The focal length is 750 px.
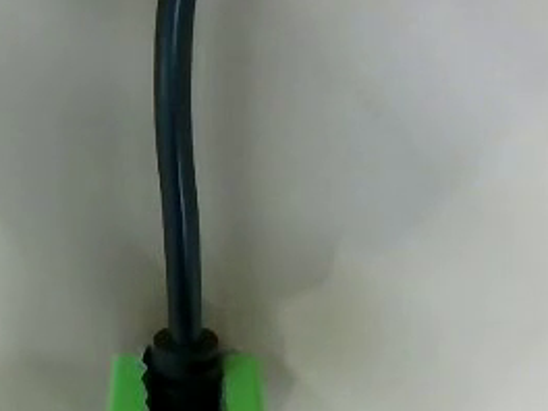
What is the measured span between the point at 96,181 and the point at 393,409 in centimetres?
8.6

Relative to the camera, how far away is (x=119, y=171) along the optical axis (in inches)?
5.65

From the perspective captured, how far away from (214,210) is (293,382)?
1.77 inches

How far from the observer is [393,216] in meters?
0.154

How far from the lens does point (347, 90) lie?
0.471ft

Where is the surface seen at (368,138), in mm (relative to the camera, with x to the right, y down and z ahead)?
(19, -13, 147)

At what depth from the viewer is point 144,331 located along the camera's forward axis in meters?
0.156

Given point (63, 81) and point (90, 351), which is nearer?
point (63, 81)

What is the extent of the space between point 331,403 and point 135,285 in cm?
5.3

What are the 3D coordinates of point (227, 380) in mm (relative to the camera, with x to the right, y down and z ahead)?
(-8, 31, 131)

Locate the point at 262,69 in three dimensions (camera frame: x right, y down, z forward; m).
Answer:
(-0.002, -0.025, 0.140)

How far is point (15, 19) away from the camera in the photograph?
0.430 feet

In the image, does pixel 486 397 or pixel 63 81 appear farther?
pixel 486 397

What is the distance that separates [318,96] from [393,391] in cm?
7.1

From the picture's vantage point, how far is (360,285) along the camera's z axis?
0.520 ft

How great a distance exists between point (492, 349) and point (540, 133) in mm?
51

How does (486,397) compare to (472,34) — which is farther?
(486,397)

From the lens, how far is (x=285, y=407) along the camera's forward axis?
167 mm

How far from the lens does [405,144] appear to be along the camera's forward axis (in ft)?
0.487

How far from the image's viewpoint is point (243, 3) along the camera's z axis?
13.5 centimetres
